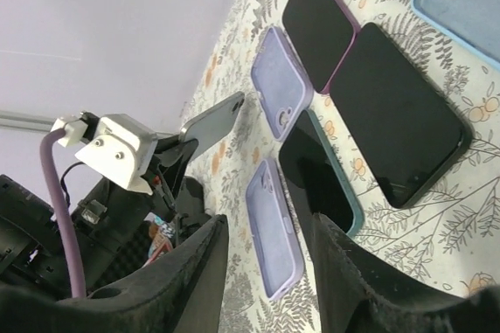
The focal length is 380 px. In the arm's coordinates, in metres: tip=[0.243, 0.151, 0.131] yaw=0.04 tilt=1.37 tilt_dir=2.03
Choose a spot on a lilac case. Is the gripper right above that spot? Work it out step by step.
Lilac case: pixel (271, 224)
Spot straight below the gripper: (482, 234)
Offset right in the image ≈ -0.255 m
Offset up in the image ≈ 0.032 m
Image right, in the arm's axes = (cos(yaw), sin(yaw)) = (cos(0.04), sin(0.04)) = (0.999, 0.040)
Image up, in the arm's axes = (-sin(yaw), cos(yaw)) = (-0.040, 0.999)
Move = offset right × image right + offset up × image up = -0.255 × (0.999, 0.040) + 0.032 × (-0.040, 0.999) = (-0.256, 0.022) m
Target = tip + move = (0.243, 0.151) + (-0.256, 0.022) = (-0.013, 0.173) m
Distance to move = √((-0.256)² + 0.022²) = 0.257 m
Lined up (within 0.02 m)? 0.257 ≥ 0.02, so no
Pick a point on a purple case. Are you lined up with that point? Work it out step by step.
Purple case: pixel (281, 82)
Spot straight below the gripper: (482, 234)
Offset right in the image ≈ -0.219 m
Offset up in the image ≈ 0.191 m
Image right, in the arm's axes = (cos(yaw), sin(yaw)) = (cos(0.04), sin(0.04)) = (0.999, 0.040)
Image up, in the arm's axes = (-sin(yaw), cos(yaw)) = (-0.040, 0.999)
Move = offset right × image right + offset up × image up = -0.219 × (0.999, 0.040) + 0.191 × (-0.040, 0.999) = (-0.226, 0.182) m
Target = tip + move = (0.243, 0.151) + (-0.226, 0.182) = (0.017, 0.333) m
Distance to move = √((-0.226)² + 0.182²) = 0.290 m
Lined up (within 0.02 m)? 0.290 ≥ 0.02, so no
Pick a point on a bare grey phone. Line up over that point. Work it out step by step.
Bare grey phone: pixel (206, 128)
Spot straight below the gripper: (482, 234)
Offset right in the image ≈ -0.301 m
Offset up in the image ≈ 0.154 m
Image right, in the arm's axes = (cos(yaw), sin(yaw)) = (cos(0.04), sin(0.04)) = (0.999, 0.040)
Image up, in the arm's axes = (-sin(yaw), cos(yaw)) = (-0.040, 0.999)
Move = offset right × image right + offset up × image up = -0.301 × (0.999, 0.040) + 0.154 × (-0.040, 0.999) = (-0.307, 0.142) m
Target = tip + move = (0.243, 0.151) + (-0.307, 0.142) = (-0.064, 0.293) m
Distance to move = √((-0.307)² + 0.142²) = 0.338 m
Already lined up (within 0.02 m)? 0.338 ≥ 0.02, so no
